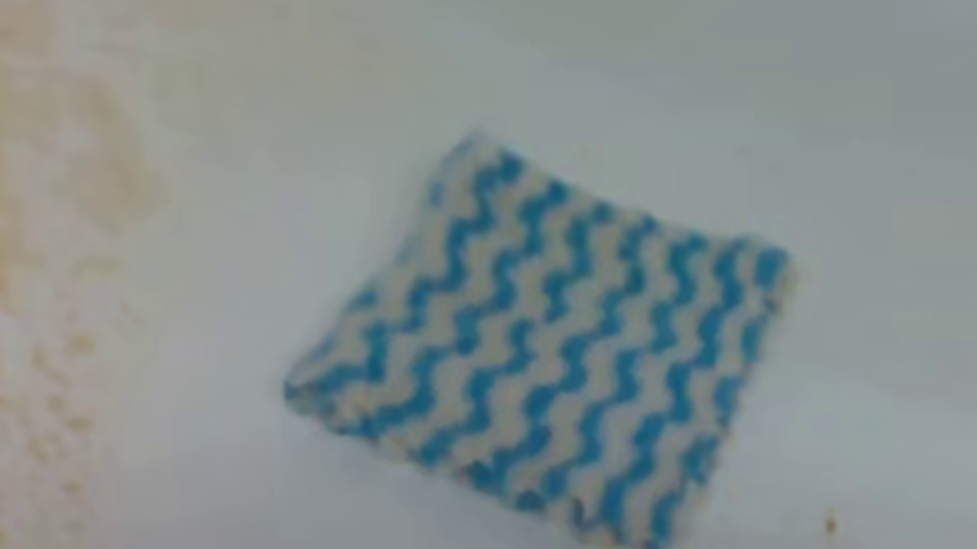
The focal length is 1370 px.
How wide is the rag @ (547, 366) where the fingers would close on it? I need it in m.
about 0.098 m

